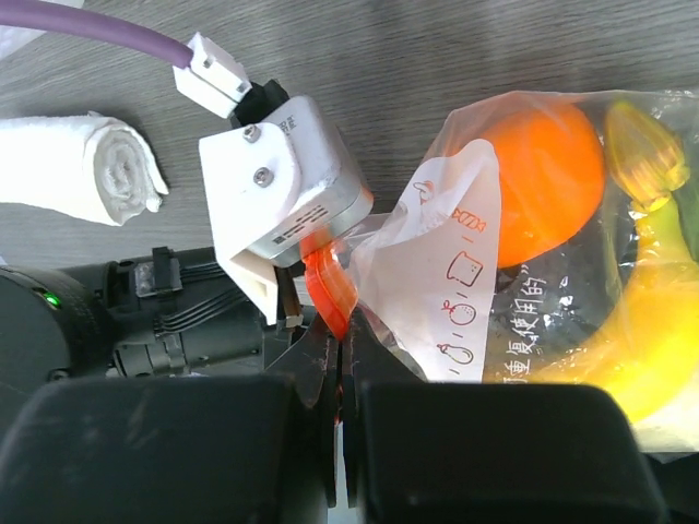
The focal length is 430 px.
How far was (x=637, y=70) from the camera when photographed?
186 millimetres

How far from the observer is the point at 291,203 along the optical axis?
0.397 feet

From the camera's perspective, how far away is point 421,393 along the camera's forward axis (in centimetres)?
3.4

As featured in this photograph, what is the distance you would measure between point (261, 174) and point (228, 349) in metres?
0.09

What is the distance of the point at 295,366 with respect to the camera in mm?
90

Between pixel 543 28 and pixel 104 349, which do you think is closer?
pixel 104 349

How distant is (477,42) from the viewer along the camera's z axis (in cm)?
20.7

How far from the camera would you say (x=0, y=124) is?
14.61 inches

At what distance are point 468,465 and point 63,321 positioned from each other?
161 millimetres

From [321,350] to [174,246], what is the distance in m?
0.37

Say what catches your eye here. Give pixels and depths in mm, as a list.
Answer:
- rolled white cloth (87,169): 316 mm

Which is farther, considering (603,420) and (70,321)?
(70,321)

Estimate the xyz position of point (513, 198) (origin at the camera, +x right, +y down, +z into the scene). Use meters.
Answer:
(0.065, -0.025, 0.170)

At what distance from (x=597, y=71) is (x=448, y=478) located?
0.22 metres

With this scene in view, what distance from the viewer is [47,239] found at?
55.0 cm

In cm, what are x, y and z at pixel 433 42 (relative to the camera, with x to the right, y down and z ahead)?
(4.1, -11.1, 21.5)

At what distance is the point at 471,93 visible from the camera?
0.726 feet

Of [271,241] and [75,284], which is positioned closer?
[271,241]
